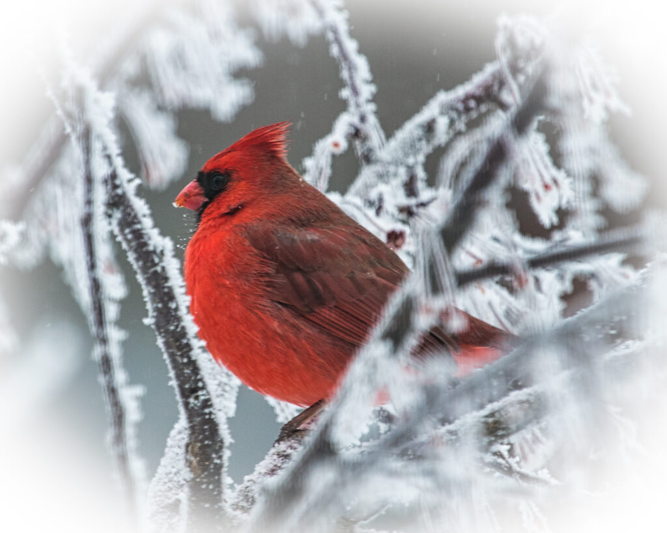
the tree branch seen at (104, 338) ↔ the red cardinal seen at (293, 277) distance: 10.0 cm.
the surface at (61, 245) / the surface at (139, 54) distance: 11.1 cm.
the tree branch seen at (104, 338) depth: 47.8 cm.
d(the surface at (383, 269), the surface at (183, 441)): 12.8 cm.
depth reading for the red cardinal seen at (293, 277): 46.9 cm.
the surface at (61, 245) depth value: 50.6 cm.
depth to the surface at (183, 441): 46.3 cm.
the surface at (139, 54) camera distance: 51.5 cm.
